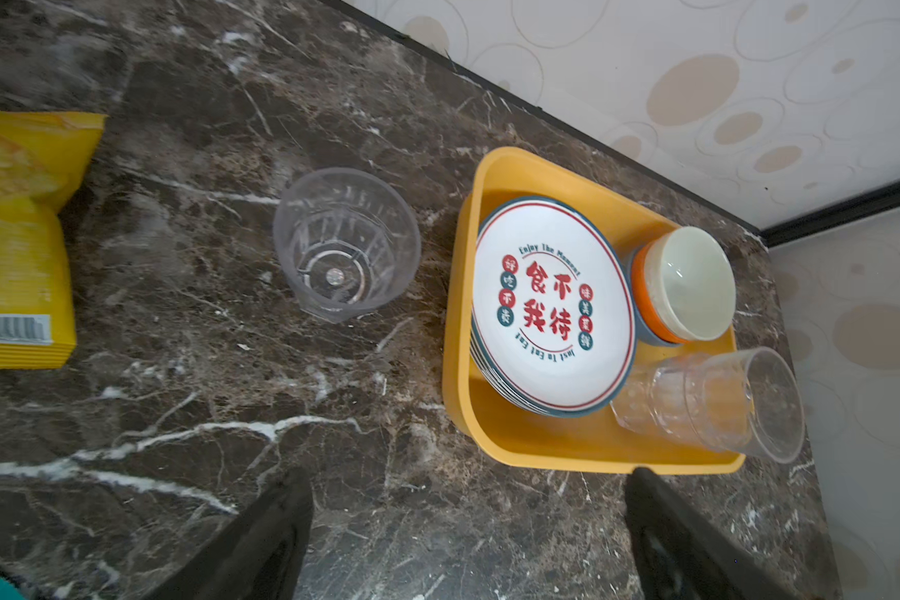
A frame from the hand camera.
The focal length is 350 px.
Would nudging the top cup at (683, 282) a little to the left in the camera's view make the gap between the top cup and the gripper smaller or larger?
Answer:
Smaller.
To tow the top cup toward the nearer side edge of the picture, do you pull it left?
Answer:
No.
